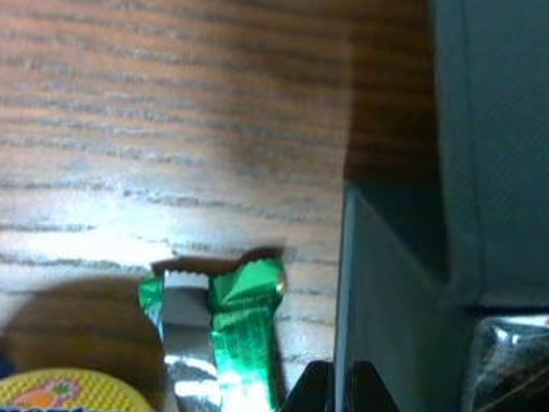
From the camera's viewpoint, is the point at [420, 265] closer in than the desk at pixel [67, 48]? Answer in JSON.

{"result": true}

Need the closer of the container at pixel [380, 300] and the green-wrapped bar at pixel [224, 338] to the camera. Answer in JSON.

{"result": "container"}

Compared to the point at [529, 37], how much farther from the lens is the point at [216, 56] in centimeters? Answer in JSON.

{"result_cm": 5.7}

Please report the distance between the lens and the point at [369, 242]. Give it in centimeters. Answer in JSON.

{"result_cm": 12.5}

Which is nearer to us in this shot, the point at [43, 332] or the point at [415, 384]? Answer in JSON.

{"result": "point at [415, 384]"}

